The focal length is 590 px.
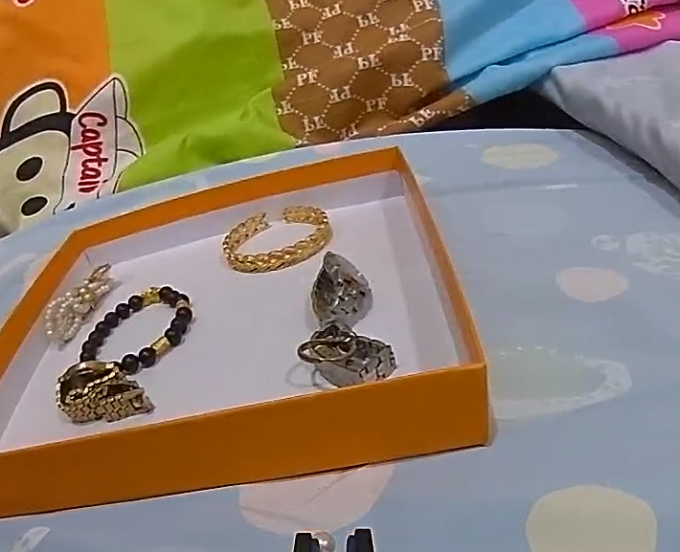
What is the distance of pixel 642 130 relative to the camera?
31.5 cm

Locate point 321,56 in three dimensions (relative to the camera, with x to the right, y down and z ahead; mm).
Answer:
(-16, -193, 495)

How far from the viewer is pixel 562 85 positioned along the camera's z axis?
0.41 metres

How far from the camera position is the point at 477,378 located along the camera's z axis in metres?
0.16

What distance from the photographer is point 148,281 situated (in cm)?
32.7

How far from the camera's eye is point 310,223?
1.116ft

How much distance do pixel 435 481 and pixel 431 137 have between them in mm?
319

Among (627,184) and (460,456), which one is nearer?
(460,456)

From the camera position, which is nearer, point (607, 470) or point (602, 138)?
point (607, 470)

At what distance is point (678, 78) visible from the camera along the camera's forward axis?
367 mm

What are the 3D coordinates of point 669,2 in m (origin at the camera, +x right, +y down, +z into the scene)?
(0.308, -0.283, 0.467)

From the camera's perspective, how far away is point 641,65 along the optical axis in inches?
15.94

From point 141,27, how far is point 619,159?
40.7 centimetres

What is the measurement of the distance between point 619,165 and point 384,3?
25.3 centimetres

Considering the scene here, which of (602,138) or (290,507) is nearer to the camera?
(290,507)

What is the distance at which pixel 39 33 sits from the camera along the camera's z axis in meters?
0.48

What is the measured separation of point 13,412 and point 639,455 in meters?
0.26

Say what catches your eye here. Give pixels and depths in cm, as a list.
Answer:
- orange tray (196, 449): 17.0 cm
